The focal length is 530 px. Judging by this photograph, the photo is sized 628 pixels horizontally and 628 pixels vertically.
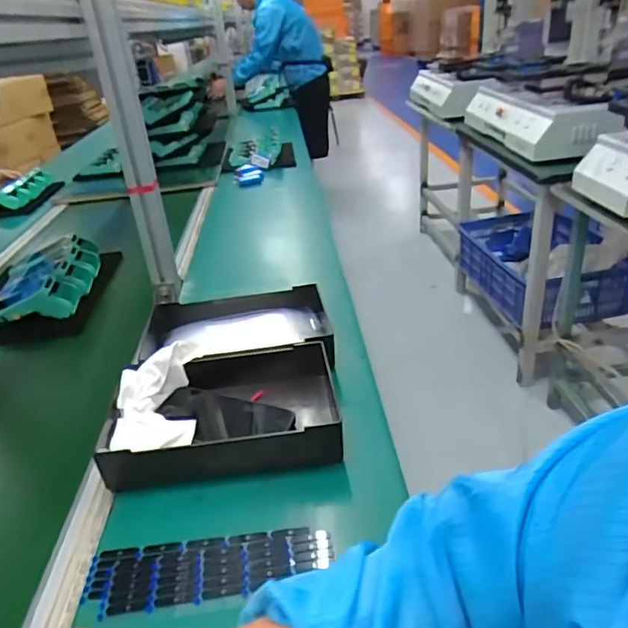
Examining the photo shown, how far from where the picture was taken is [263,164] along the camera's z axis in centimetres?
173.4

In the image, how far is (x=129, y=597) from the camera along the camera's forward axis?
44.7cm

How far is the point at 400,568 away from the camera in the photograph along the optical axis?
0.328m

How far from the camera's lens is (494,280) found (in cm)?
190.8

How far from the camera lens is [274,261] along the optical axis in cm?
204.1

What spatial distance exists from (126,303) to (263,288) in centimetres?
114.1

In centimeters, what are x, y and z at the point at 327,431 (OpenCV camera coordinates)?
(1.3, 11.9, 54.0)

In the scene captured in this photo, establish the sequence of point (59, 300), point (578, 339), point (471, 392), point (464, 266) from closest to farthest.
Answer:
point (59, 300) → point (578, 339) → point (471, 392) → point (464, 266)

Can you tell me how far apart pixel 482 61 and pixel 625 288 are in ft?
3.848

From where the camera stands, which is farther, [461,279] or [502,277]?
[461,279]

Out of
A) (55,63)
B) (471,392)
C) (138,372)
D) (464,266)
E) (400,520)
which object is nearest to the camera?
(400,520)

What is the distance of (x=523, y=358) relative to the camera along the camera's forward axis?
68.18 inches

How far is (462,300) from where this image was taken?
2524mm

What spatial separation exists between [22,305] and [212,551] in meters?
0.613

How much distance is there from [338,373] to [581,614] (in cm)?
49.4

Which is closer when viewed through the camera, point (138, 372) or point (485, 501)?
point (485, 501)

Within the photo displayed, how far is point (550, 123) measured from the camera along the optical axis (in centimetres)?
150.8

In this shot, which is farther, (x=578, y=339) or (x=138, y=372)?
(x=578, y=339)

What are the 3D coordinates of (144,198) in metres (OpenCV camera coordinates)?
(-0.276, -0.188, 0.854)

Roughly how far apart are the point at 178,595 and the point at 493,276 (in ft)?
5.520

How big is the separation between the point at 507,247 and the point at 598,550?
7.284ft

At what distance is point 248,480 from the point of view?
0.557 meters

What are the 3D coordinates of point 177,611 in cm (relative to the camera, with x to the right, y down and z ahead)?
(-11.3, 24.6, 43.6)
